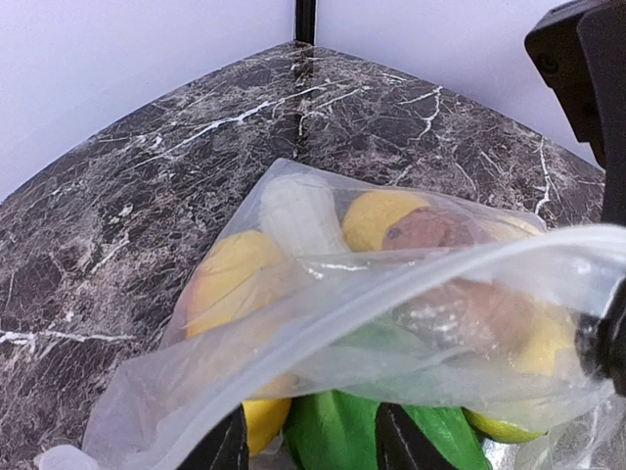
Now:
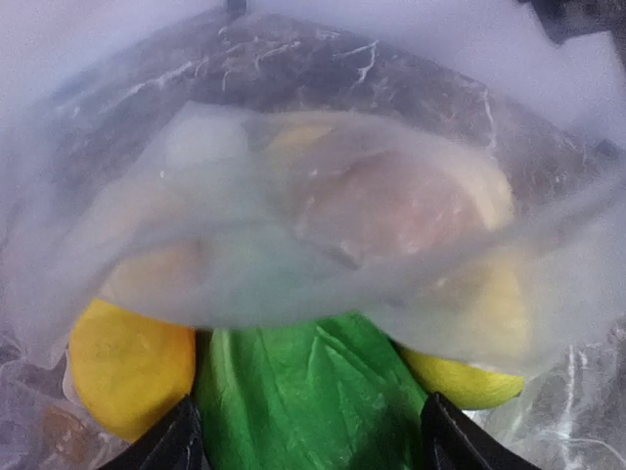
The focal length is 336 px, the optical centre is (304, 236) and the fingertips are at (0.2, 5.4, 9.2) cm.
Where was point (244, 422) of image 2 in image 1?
[342, 437]
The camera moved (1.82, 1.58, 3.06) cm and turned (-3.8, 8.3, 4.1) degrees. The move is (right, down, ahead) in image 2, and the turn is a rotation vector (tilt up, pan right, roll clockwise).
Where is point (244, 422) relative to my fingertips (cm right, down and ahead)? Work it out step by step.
Match in image 1: (342, 437)
Lens distortion: too large to triangulate
Estimated depth ≈ 8.6 cm
Right of the camera ≈ -1.8 cm
Down from the camera ≈ 5.4 cm
From the fingertips = (right, down, depth) - fingertips = (-1.8, 5.4, 8.6) - (0.2, 5.4, 9.2) = (-2.0, 0.0, -0.6) cm
Between the fingers? yes
